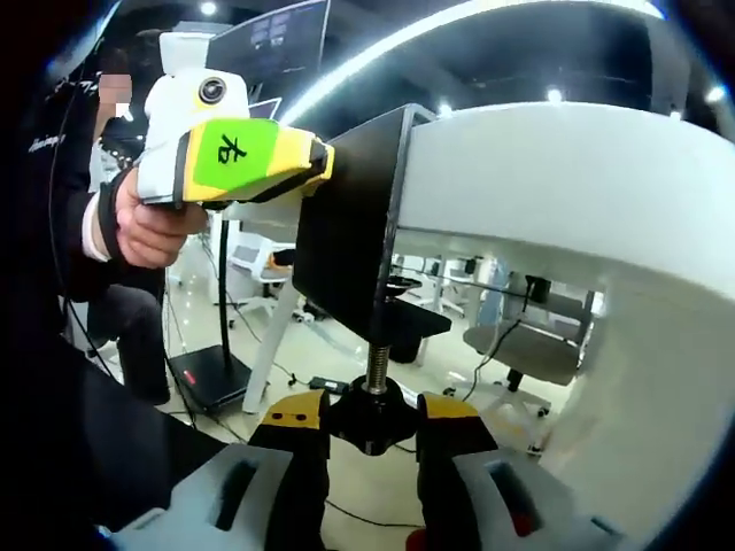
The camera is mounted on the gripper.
distance camera to the spot at pixel column 333, row 201: 7 cm.
the spot at pixel column 268, row 141 z-depth: 5 cm.
the spot at pixel column 296, row 375 observed depth: 111 cm.
lens-to-spot at pixel column 239, row 365 distance: 93 cm.
the spot at pixel column 293, row 425 camera range: 7 cm.
the spot at pixel column 337, row 233 range from camera: 7 cm.
lens-to-spot at pixel column 309, row 371 distance: 117 cm.
